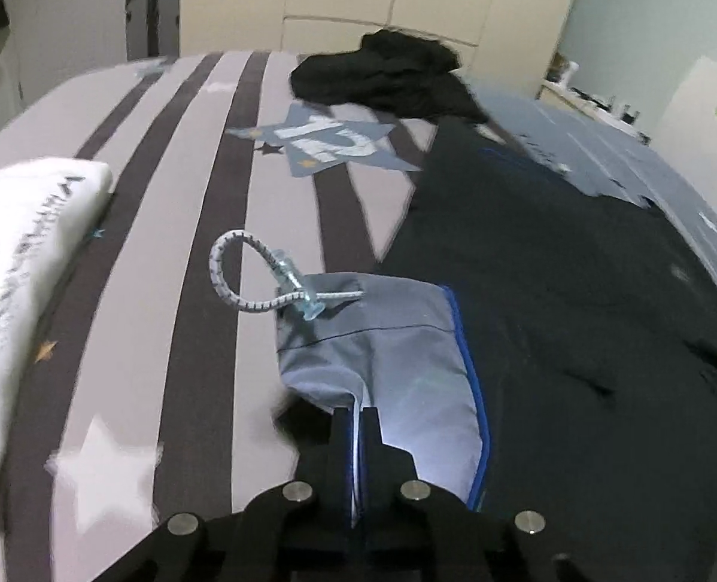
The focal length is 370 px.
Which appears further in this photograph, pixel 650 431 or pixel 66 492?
pixel 650 431

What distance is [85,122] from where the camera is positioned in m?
0.410

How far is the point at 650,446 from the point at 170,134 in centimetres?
58.4

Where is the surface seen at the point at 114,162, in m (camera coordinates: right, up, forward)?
(-0.278, 0.153, 0.339)

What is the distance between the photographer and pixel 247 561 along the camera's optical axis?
52mm

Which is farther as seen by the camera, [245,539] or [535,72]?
[535,72]

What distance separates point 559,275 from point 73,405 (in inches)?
15.16

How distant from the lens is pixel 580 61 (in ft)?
4.553

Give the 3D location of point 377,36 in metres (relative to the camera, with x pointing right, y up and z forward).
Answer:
(0.037, 0.489, 0.585)

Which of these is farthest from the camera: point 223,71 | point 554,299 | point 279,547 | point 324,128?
point 223,71

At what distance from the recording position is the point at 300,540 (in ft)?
0.206

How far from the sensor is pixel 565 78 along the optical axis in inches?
48.70

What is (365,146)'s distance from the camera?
42.1cm

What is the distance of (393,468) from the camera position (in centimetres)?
8.7

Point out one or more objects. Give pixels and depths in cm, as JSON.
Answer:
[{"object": "crumpled black garment", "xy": [388, 72], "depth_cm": 50.9}, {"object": "striped bedsheet", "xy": [221, 126], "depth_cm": 41.2}]

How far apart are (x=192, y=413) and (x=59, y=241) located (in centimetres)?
16.5

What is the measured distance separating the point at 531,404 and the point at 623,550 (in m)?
0.128

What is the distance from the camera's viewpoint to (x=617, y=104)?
1.049 metres
